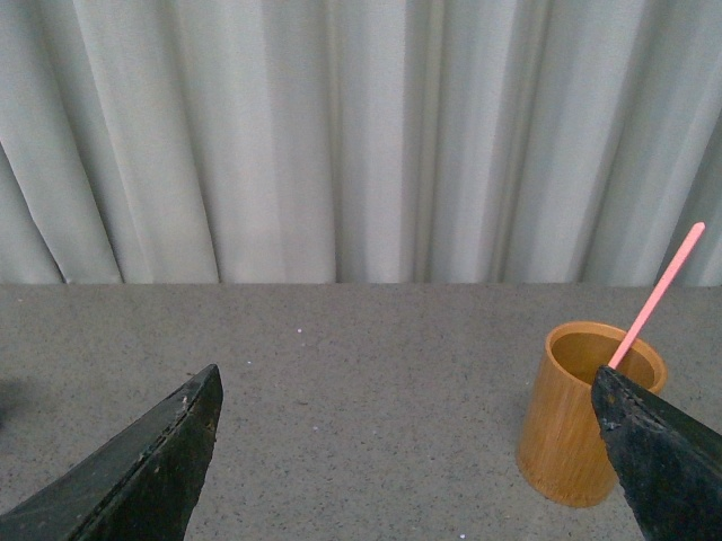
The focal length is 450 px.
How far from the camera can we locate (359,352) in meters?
0.523

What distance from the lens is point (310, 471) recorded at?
0.388m

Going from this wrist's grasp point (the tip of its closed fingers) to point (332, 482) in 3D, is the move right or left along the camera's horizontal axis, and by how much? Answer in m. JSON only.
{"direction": "left", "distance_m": 0.033}

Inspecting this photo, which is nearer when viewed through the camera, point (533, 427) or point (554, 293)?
point (533, 427)

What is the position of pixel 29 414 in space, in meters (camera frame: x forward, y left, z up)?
(0.445, 0.332, -0.139)

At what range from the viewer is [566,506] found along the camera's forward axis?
0.360m

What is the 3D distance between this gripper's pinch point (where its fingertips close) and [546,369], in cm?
26.9

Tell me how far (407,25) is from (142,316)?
47.9 centimetres

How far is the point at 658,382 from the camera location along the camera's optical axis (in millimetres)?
303

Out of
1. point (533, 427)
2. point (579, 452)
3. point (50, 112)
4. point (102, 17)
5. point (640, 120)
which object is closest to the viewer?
point (579, 452)

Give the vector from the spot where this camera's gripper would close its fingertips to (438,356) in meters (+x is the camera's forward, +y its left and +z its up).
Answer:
(0.415, -0.080, -0.070)

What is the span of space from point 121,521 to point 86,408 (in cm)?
46.6

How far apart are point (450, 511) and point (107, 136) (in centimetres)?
56.5

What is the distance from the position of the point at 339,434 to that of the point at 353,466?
3.6cm

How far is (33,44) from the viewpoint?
0.494 m

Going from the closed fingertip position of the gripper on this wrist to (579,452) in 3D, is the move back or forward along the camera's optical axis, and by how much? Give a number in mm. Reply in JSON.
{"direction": "forward", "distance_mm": 230}

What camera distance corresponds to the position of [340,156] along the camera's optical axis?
59.9cm

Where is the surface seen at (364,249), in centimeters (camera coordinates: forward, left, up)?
(65.3, -0.5, 3.8)

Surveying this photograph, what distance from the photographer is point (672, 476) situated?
77 millimetres

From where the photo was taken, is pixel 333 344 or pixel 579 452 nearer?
pixel 579 452

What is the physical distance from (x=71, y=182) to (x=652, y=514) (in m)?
0.666

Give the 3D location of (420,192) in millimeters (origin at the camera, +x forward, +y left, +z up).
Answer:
(615, -80, 115)

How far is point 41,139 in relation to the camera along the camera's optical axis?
529 mm

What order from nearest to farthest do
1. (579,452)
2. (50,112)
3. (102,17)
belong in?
(579,452) < (102,17) < (50,112)

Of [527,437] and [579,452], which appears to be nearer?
[579,452]

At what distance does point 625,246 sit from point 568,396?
0.427 m

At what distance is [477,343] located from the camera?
1.764 feet
